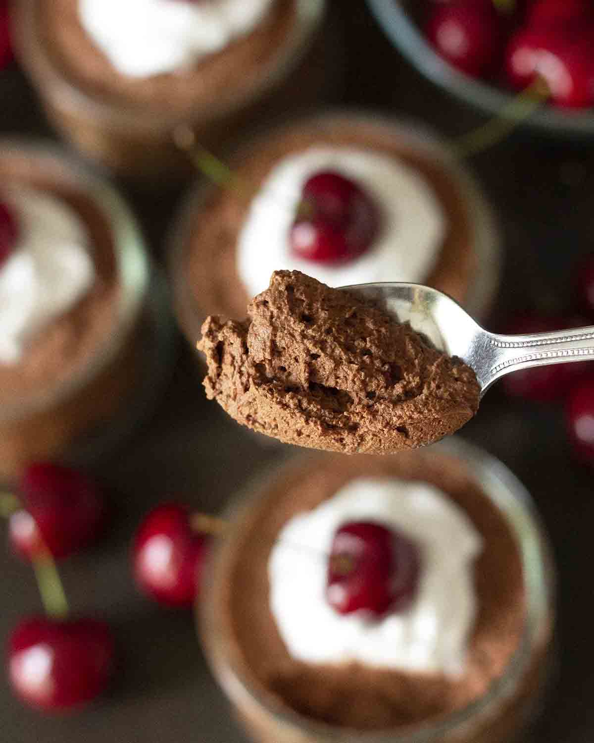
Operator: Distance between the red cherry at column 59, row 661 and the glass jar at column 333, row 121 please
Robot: approximately 14.2cm
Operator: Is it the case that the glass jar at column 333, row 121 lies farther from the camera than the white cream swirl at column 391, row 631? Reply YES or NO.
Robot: YES
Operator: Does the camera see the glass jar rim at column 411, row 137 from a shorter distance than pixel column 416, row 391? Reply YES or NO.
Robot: NO
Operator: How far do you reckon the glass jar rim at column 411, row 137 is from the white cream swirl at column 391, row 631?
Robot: approximately 12.0cm
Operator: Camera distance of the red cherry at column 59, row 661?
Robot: approximately 39.3cm
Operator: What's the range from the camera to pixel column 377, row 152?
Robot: approximately 40.9cm
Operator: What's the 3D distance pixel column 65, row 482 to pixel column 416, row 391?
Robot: approximately 13.4cm
